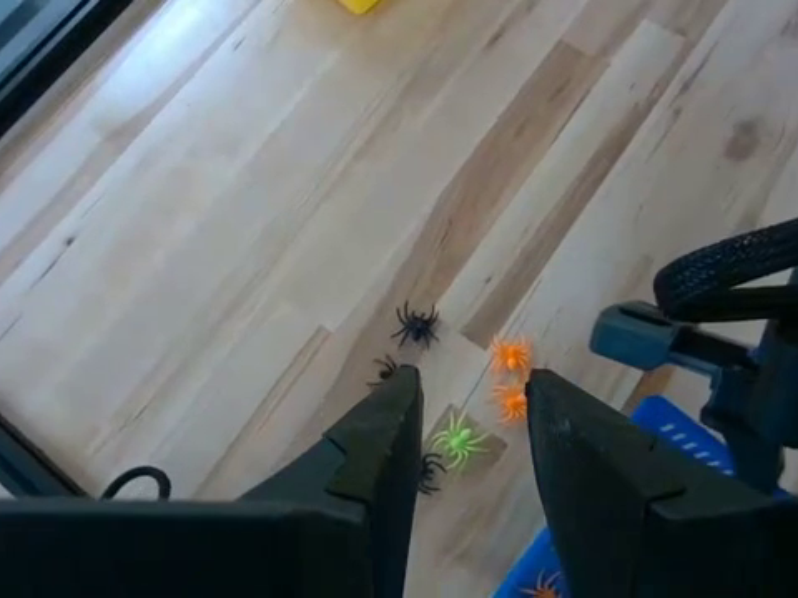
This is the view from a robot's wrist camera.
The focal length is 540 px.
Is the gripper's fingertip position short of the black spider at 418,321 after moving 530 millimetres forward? No
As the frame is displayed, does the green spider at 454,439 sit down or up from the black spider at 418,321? Down
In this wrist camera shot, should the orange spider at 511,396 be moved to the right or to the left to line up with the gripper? Left
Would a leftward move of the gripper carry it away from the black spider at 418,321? No
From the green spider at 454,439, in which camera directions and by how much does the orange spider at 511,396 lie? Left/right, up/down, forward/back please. Right by 35 millimetres; up by 25 millimetres; forward by 6 millimetres
